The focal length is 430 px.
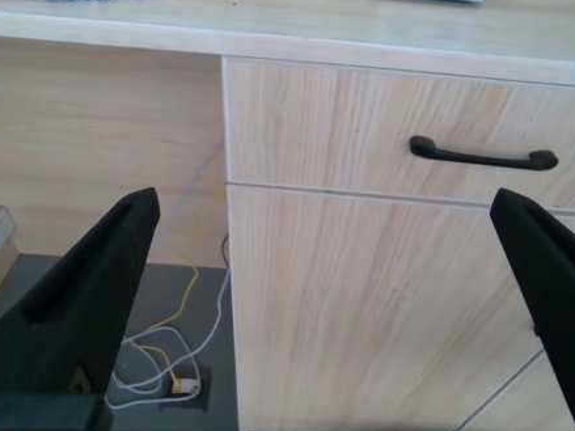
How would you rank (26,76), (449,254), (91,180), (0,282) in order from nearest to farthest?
(449,254) < (26,76) < (91,180) < (0,282)

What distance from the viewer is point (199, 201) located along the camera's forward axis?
1.13m

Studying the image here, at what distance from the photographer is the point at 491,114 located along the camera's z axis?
353 mm

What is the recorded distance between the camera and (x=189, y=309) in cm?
122.0

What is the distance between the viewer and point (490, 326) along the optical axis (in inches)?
23.57

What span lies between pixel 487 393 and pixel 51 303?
826 millimetres

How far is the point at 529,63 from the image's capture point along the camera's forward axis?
1.055ft

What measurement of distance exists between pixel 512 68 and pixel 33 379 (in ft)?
1.18

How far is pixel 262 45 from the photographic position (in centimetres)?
31.6

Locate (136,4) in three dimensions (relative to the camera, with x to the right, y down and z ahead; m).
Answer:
(-0.116, -0.163, 0.334)

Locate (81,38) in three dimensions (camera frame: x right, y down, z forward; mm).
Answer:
(-149, -128, 314)

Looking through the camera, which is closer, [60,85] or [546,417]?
[546,417]

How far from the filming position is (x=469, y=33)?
1.123ft

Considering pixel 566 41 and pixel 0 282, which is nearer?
pixel 566 41

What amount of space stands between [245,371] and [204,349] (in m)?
0.47

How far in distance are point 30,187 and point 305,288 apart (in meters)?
0.93

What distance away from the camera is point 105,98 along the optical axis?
3.068 feet
